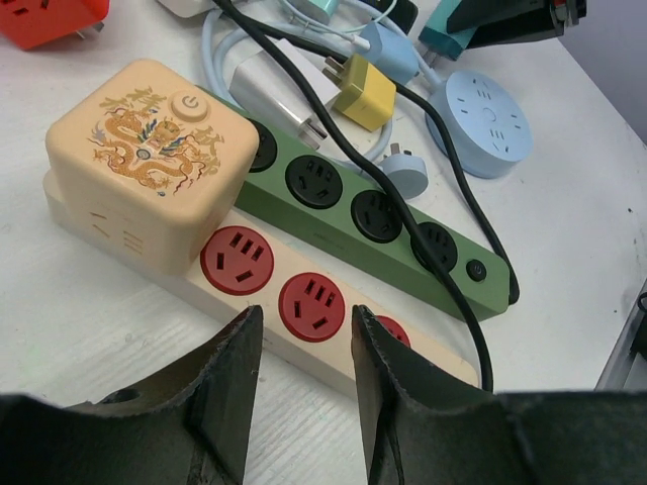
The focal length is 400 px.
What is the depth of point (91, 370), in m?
0.17
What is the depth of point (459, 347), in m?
0.27
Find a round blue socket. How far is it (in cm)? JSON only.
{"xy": [488, 126], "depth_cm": 34.2}
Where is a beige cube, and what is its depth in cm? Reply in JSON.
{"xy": [152, 159], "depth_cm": 13.0}
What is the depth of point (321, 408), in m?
0.21
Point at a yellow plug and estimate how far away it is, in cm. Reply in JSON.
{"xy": [367, 98], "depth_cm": 28.4}
